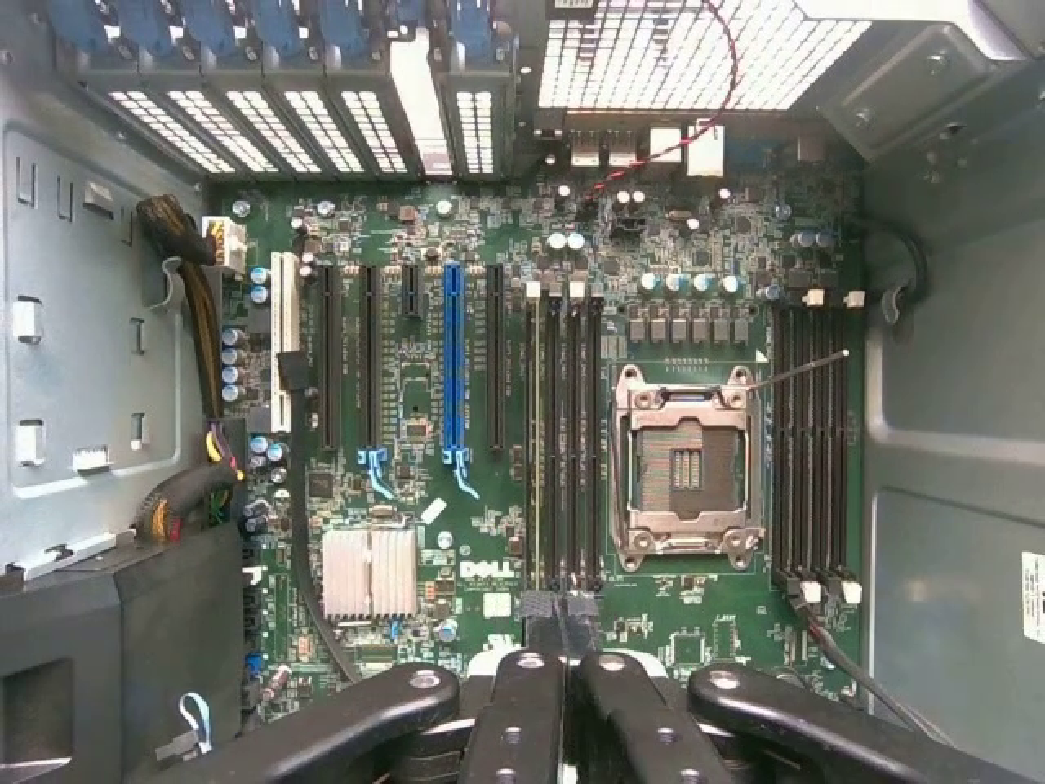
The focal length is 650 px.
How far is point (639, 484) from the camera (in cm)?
32.1
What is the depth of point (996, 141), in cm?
23.6
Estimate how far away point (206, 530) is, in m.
0.27
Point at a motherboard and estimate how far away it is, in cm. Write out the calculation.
Position in the image: (564, 399)
Opposite edges: (250, 440), (859, 417)
Span in pixels = sqrt((859 - 250)**2 + (440 - 417)**2) = 609 px
Real span ~ 30.4 cm
Depth = focal length * real span / span in pixels = 650 * 30.4 / 609 = 32.4 cm
